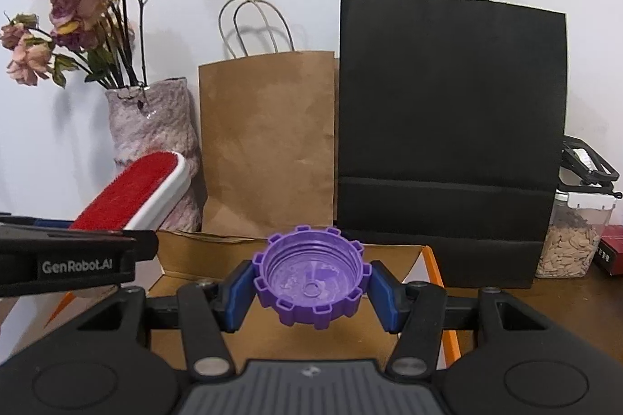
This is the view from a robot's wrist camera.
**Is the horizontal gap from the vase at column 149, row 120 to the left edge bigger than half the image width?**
no

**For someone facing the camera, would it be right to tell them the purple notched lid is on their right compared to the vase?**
no

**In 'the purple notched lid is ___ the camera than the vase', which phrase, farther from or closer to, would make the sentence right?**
closer to

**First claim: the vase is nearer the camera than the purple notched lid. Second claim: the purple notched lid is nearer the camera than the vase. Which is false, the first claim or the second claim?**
the first claim

